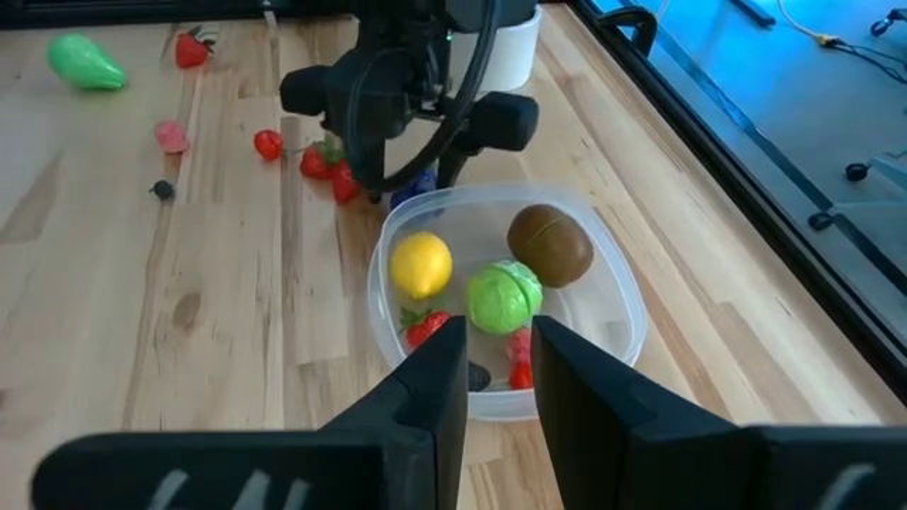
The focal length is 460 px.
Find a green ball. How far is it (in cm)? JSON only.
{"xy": [505, 288], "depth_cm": 30.4}
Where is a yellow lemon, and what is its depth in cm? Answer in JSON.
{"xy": [420, 259], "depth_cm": 31.1}
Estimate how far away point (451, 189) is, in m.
0.384
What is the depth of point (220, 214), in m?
0.382
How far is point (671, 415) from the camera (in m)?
0.061
